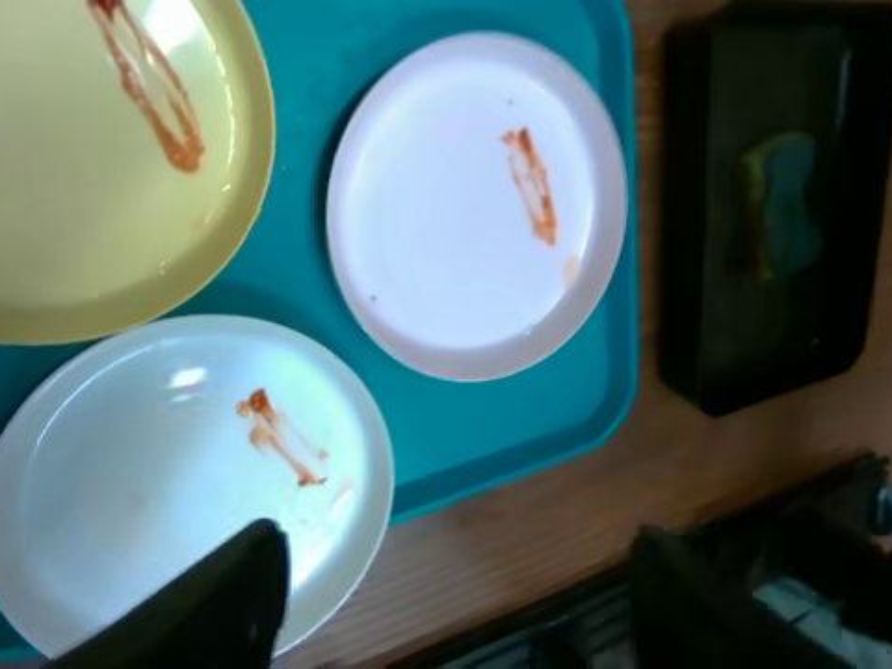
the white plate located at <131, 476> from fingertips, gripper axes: left: 16 centimetres, down: 12 centimetres and forward: 16 centimetres
